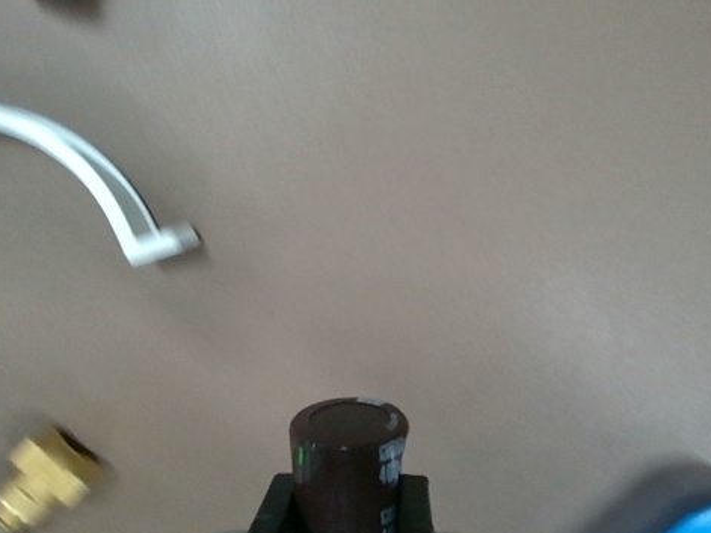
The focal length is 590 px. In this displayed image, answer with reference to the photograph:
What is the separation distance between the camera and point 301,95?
0.913 feet

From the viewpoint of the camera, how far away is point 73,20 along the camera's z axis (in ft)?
0.904

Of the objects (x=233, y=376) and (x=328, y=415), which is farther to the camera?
(x=233, y=376)

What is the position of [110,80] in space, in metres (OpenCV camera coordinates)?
(-0.111, -0.084, 0.279)

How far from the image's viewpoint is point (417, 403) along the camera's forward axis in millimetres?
297

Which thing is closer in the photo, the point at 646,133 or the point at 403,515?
the point at 403,515

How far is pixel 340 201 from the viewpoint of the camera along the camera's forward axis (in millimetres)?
284

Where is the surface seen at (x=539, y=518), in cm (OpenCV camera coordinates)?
(10.0, 13.7, 30.4)

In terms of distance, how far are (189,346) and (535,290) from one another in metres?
0.175

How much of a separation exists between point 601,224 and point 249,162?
0.567 feet

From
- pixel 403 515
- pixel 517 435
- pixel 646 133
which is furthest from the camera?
pixel 517 435

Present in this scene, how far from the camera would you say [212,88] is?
0.278 metres

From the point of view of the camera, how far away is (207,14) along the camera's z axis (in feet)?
0.900

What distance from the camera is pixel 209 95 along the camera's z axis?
10.98 inches

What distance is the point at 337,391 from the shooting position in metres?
0.296

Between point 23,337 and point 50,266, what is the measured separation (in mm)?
39

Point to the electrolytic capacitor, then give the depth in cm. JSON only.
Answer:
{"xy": [346, 521], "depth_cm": 13.7}

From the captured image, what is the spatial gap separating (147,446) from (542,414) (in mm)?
206
